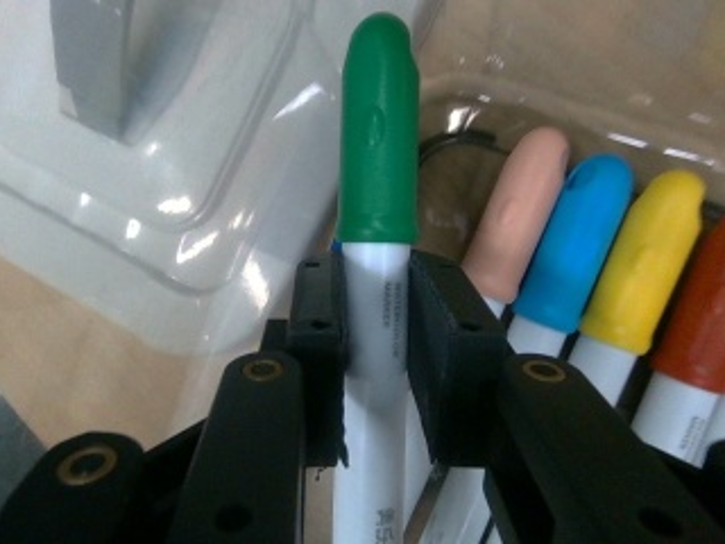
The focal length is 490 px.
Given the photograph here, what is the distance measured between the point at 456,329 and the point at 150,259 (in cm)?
12.6

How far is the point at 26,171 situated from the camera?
0.568 ft

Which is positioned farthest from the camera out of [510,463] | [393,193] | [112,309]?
[112,309]

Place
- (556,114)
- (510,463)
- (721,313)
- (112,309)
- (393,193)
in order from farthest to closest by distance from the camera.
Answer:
(112,309) > (556,114) > (721,313) > (393,193) > (510,463)

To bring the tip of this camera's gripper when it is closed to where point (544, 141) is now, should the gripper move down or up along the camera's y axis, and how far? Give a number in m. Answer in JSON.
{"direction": "up", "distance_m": 0.041}

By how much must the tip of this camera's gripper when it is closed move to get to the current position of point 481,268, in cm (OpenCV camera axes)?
(3.2, -0.7, 2.4)

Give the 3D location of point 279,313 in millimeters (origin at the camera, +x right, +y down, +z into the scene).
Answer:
(-27, 13, 157)

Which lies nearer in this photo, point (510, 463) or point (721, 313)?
point (510, 463)

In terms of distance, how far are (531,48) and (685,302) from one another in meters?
0.08

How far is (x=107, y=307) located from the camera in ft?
0.56

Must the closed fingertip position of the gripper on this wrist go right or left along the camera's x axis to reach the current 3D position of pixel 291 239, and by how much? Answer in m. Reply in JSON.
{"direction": "left", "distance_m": 0.023}

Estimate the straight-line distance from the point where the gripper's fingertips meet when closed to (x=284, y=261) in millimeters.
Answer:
51

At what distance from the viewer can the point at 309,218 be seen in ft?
0.51

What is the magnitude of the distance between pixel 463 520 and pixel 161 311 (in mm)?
115

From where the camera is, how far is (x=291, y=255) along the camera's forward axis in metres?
0.15

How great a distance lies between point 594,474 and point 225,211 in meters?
0.13

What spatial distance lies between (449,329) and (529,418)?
0.060 feet

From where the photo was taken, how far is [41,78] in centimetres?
17.1

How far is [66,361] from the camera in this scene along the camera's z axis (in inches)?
7.04

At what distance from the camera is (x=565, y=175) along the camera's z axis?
14.9 cm

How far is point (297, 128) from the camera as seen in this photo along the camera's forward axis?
0.15m

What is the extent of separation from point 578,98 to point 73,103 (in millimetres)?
162

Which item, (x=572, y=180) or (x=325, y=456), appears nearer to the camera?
(x=325, y=456)

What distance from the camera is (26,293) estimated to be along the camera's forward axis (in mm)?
180

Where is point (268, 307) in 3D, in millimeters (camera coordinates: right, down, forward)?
(-31, 11, 158)

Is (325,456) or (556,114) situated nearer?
(325,456)

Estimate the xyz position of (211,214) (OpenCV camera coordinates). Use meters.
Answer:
(-0.050, -0.019, 0.161)
